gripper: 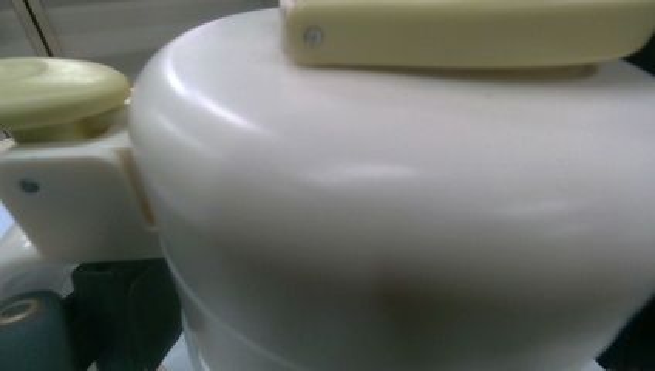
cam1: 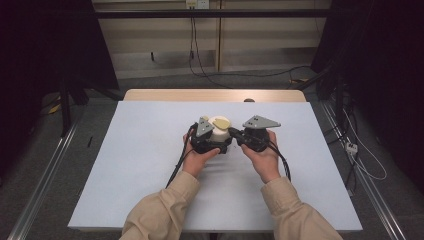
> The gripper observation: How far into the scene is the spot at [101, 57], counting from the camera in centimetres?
113.8
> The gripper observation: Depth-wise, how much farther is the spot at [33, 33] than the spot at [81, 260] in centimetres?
93.7
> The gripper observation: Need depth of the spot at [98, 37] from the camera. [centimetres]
110.8
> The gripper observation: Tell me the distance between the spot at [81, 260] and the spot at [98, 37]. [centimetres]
136.1
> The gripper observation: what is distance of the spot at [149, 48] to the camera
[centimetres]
121.6
